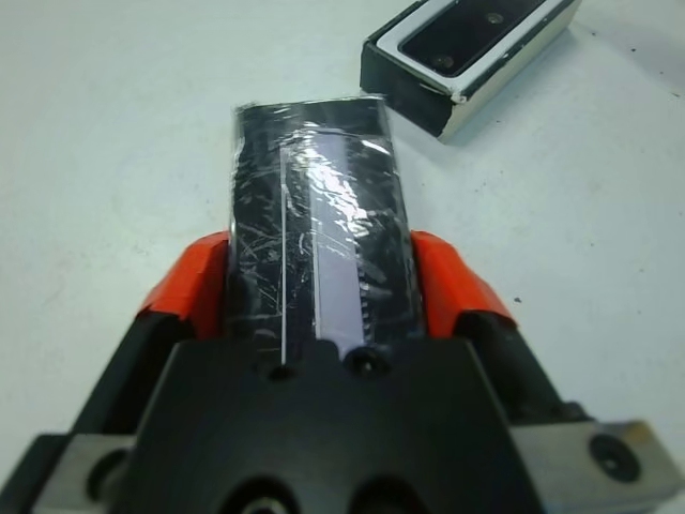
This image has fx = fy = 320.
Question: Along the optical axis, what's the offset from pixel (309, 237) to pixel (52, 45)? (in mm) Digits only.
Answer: 82

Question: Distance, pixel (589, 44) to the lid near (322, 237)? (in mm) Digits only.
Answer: 178

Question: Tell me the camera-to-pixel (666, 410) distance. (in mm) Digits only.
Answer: 98

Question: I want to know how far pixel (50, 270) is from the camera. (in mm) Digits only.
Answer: 129

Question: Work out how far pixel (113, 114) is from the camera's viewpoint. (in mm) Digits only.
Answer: 159

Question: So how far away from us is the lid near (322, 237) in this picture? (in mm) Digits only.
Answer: 102

